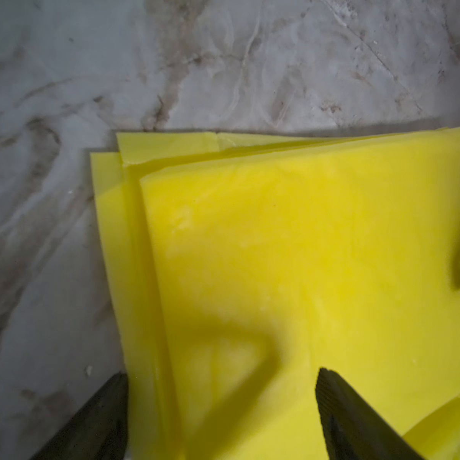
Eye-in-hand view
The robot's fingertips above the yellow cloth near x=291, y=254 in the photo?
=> No.
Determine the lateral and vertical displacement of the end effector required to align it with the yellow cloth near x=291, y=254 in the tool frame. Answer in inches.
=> You'd move 1.1in right and 1.2in up.
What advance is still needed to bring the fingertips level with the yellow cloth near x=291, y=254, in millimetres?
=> Estimated 35mm.
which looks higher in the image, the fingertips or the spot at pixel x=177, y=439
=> In the image, the fingertips appear higher than the spot at pixel x=177, y=439.
